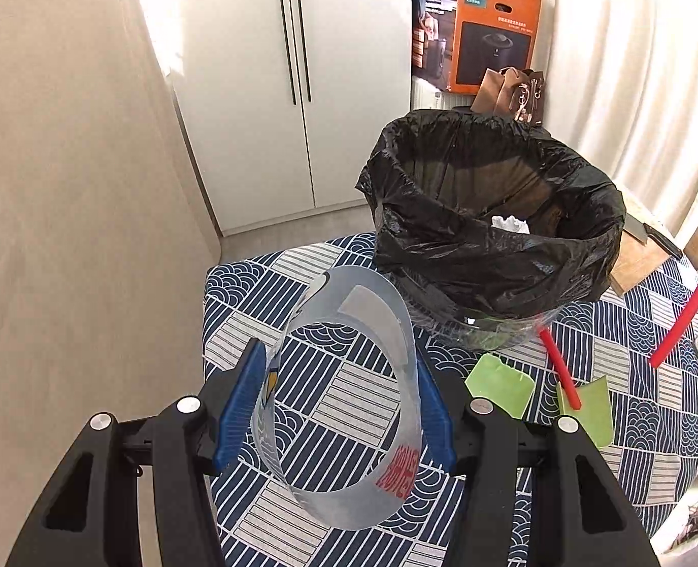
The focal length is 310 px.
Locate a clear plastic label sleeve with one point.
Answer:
(350, 414)

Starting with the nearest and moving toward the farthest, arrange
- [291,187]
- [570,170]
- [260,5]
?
[570,170] → [260,5] → [291,187]

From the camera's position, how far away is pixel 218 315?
1.194 feet

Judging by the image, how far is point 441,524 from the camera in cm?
21.6

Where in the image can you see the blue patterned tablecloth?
(284, 312)

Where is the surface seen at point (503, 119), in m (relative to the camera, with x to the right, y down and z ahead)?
(0.194, -0.198, 0.314)

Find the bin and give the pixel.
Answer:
[492,221]

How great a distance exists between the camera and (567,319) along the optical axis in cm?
34.5

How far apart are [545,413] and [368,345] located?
22.0 cm

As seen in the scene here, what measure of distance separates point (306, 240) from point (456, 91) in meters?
0.97

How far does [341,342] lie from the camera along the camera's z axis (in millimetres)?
344

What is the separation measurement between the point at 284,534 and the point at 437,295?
25.8 cm

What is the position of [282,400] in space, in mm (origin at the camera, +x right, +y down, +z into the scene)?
(-67, 120, 301)

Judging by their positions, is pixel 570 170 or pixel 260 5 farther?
pixel 260 5

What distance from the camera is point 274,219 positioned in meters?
1.54

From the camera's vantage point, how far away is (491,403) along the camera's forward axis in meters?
0.08

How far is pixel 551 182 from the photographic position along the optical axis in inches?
11.83

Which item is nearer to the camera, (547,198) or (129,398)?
(547,198)

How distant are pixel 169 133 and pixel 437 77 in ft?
3.39

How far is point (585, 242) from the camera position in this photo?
171mm
